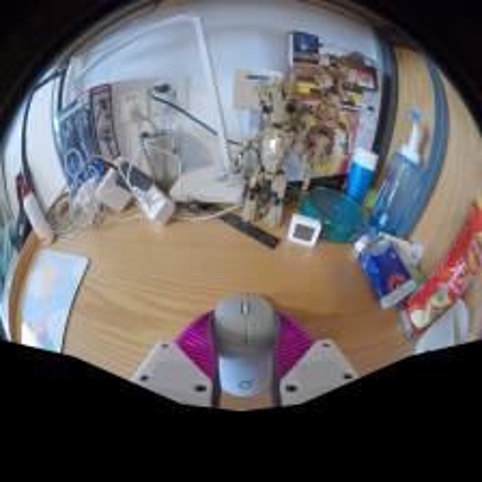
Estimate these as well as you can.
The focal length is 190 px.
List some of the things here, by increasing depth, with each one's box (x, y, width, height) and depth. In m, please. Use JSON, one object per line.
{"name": "robot figure", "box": [239, 77, 64, 151], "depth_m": 0.210}
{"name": "blue snack package", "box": [359, 235, 58, 75], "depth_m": 0.220}
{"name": "white digital clock", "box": [288, 213, 35, 32], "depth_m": 0.262}
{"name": "blue cylindrical bottle", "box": [344, 148, 35, 56], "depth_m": 0.269}
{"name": "teal plastic bowl", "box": [301, 189, 65, 54], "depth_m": 0.280}
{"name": "white power adapter", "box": [95, 168, 38, 45], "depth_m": 0.297}
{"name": "white desk lamp", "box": [77, 11, 166, 193], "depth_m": 0.356}

